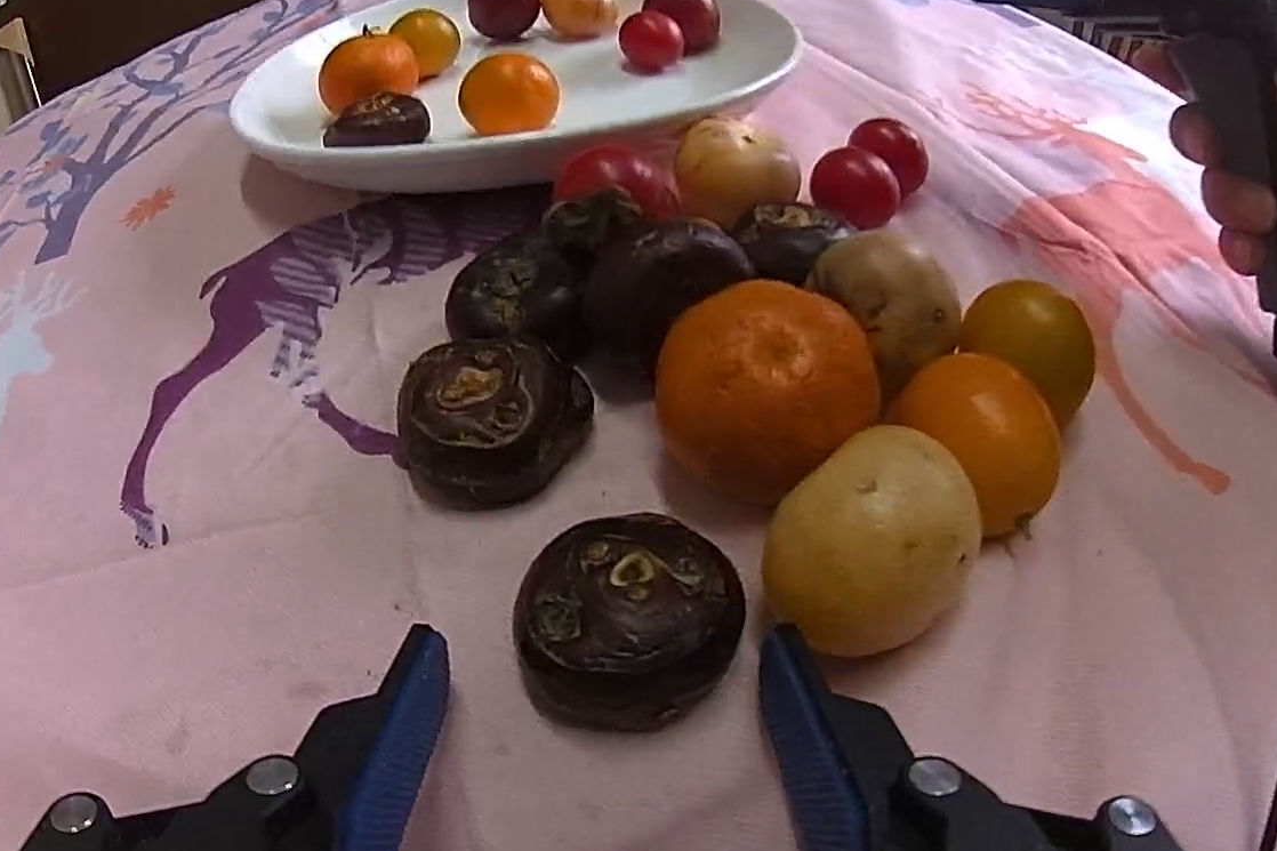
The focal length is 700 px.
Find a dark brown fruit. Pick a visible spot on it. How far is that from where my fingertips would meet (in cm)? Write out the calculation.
Where the fingertips would meet: at (600, 651), depth ≈ 13.1 cm
Dark brown fruit: at (627, 625), depth ≈ 11.5 cm
Forward = object depth - fingertip depth = 11.5 - 13.1 = -1.6 cm
Right of the fingertips ≈ 0.5 cm
Down from the fingertips ≈ -0.9 cm
Straight-line distance = √(forward² + right² + down²) = √((-1.6)² + 0.5² + (-0.9)²) = 1.9 cm
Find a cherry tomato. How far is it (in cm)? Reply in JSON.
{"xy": [850, 182], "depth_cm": 20.3}
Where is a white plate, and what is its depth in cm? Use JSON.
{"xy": [609, 104], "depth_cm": 27.1}
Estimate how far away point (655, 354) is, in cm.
16.4
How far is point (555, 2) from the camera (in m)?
0.314
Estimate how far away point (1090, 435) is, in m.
0.150
